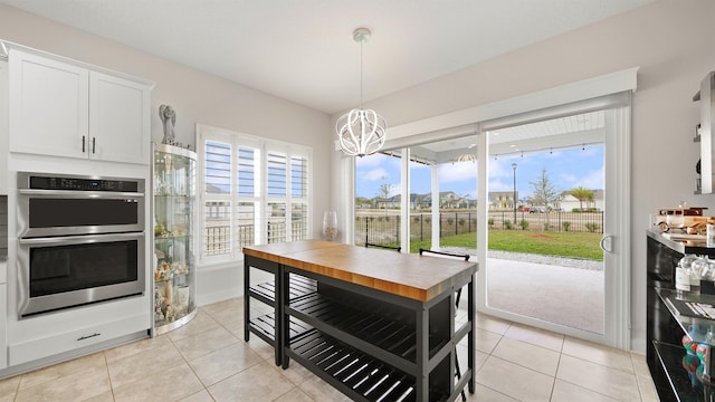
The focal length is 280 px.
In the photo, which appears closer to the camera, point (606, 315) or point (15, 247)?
point (15, 247)

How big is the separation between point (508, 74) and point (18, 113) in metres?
4.30

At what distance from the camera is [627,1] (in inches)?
88.9

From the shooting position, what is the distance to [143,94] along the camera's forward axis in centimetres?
259

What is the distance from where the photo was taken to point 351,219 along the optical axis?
186 inches

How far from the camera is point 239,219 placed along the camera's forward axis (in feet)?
12.5

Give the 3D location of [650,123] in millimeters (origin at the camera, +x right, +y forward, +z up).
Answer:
(2410, 2270, 638)

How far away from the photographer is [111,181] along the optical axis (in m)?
2.41

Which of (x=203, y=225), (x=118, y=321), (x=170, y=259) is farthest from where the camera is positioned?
(x=203, y=225)

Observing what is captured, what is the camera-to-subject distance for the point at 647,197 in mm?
2289

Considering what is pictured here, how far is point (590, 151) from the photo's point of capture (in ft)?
8.71

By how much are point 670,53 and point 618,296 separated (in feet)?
6.70

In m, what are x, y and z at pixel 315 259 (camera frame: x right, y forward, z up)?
(-0.30, 2.00, -0.43)

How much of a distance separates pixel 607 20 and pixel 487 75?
1019 millimetres

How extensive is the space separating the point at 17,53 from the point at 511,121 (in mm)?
4210

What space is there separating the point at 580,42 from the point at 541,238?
1.95m

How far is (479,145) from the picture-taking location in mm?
3213

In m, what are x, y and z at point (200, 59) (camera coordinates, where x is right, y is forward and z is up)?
(-1.81, 3.18, 1.63)

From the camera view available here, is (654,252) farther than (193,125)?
No

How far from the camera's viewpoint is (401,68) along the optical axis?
3346 millimetres

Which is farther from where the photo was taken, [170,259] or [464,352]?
[170,259]

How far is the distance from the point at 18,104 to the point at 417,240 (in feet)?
13.7

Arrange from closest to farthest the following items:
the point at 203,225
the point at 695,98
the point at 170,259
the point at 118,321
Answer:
the point at 695,98 → the point at 118,321 → the point at 170,259 → the point at 203,225
